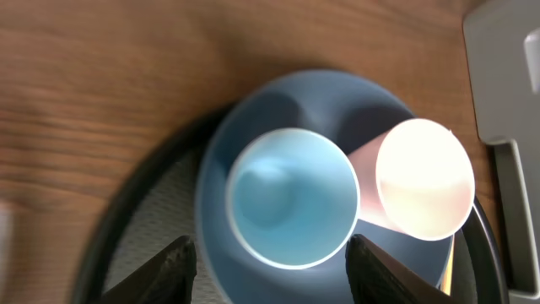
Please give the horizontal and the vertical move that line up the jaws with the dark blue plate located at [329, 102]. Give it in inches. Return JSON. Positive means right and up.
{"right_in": 1.9, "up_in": 0.4}
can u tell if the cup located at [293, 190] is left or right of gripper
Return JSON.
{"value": "right"}
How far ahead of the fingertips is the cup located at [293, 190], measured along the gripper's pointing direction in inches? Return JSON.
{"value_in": 4.8}
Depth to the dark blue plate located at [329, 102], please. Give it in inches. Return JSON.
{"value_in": 9.0}
